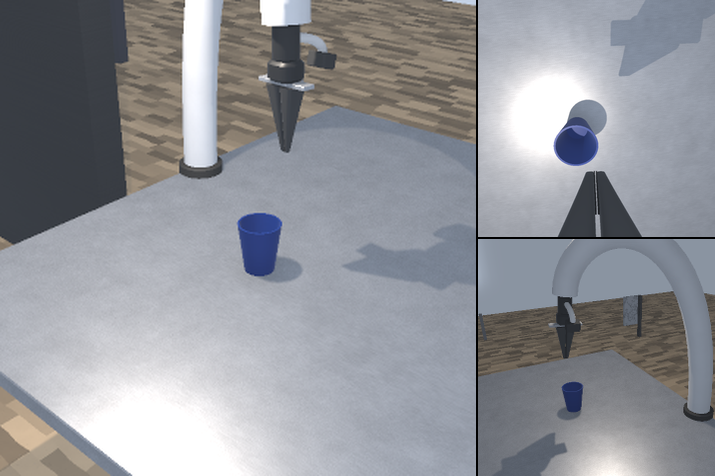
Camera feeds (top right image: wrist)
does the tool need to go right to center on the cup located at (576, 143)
No
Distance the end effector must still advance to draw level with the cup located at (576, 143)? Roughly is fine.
About 0.18 meters
